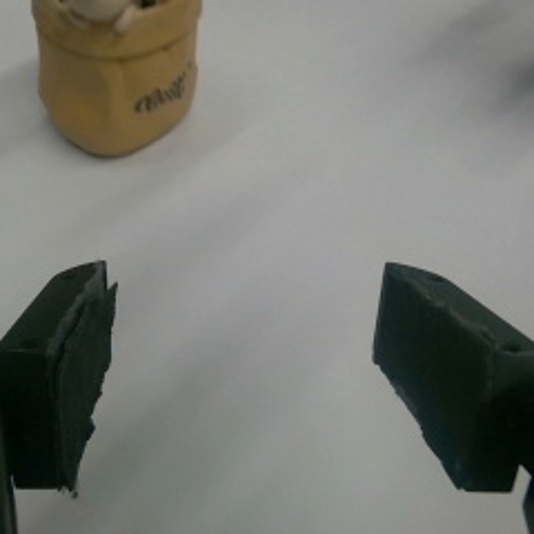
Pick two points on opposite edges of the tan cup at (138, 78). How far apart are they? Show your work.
Physical span: about 7.9 cm
Endpoints: (38, 78), (194, 78)
Span in the image = 194 - 38 = 156 px
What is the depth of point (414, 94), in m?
0.32
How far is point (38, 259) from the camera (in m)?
0.23
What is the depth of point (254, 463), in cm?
18.7
